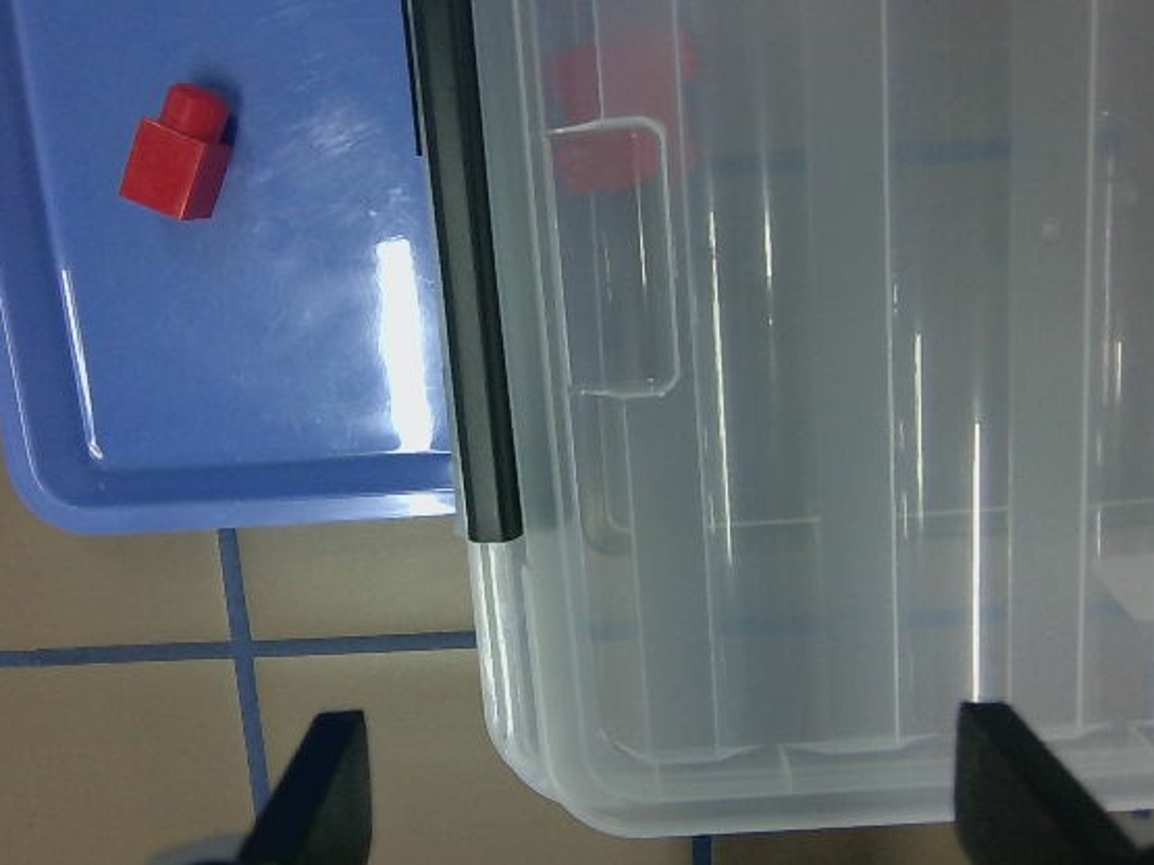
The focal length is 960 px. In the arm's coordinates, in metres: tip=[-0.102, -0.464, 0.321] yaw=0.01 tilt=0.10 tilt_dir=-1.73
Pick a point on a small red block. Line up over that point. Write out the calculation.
Small red block: at (181, 159)
Going straight down, the gripper lands at: (618, 365)
Gap right in the image ≈ -0.198 m
Gap up in the image ≈ 0.101 m
Image right, in the arm's axes = (cos(yaw), sin(yaw)) = (cos(0.01), sin(0.01)) = (1.000, 0.010)
Image up, in the arm's axes = (-sin(yaw), cos(yaw)) = (-0.010, 1.000)
Move = gap right × image right + gap up × image up = -0.198 × (1.000, 0.010) + 0.101 × (-0.010, 1.000) = (-0.199, 0.099) m
Goal = tip + move = (-0.102, -0.464) + (-0.199, 0.099) = (-0.301, -0.365) m
Distance to move = √((-0.199)² + 0.099²) = 0.222 m
Already lined up (within 0.02 m)? 0.222 ≥ 0.02, so no
